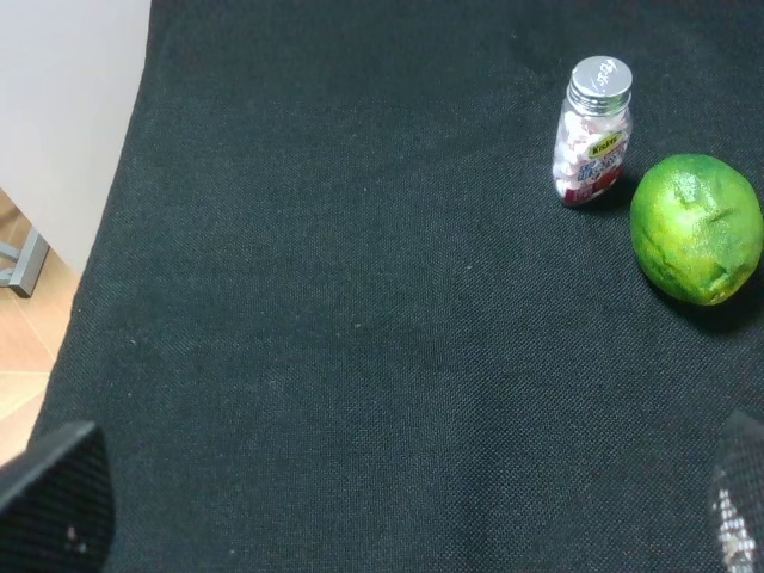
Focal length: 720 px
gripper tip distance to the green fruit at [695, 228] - 27.7 cm
